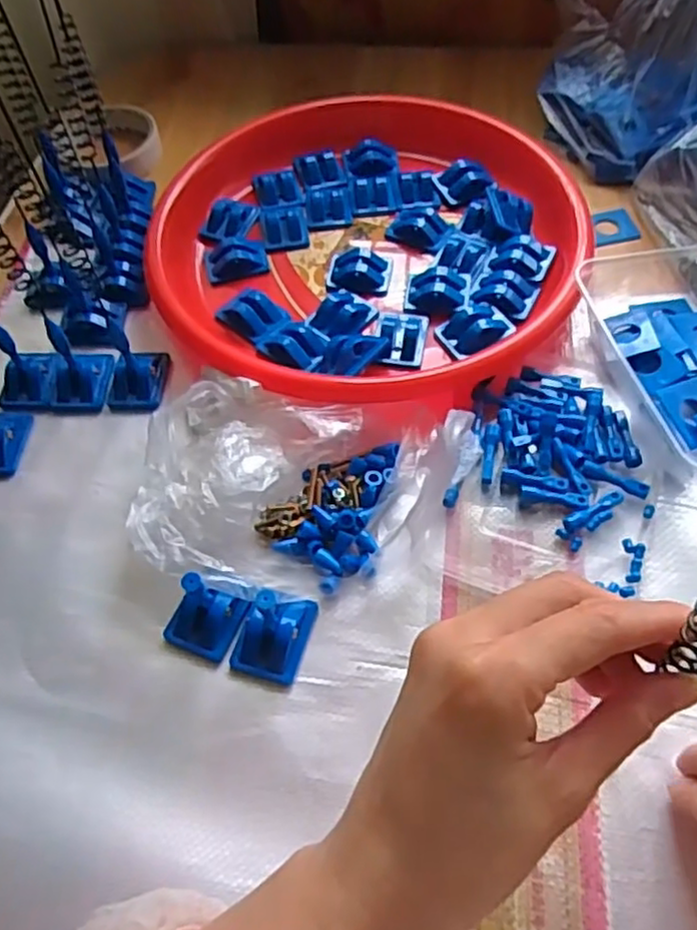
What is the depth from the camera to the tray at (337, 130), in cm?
48.5
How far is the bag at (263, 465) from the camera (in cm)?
38.4
